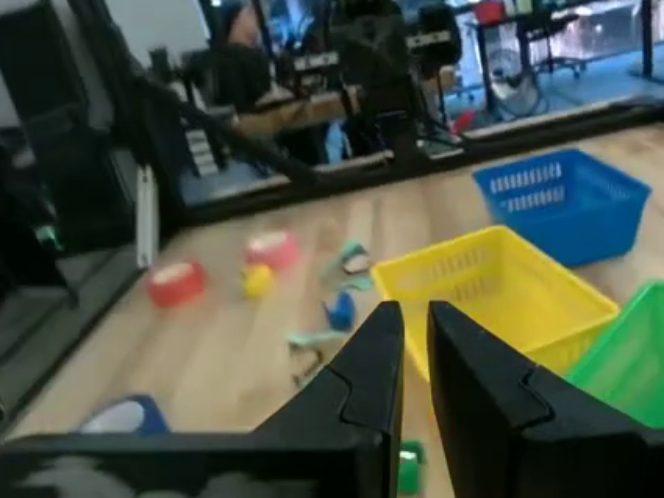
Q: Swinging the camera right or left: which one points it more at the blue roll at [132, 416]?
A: left
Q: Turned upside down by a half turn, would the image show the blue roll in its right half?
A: yes
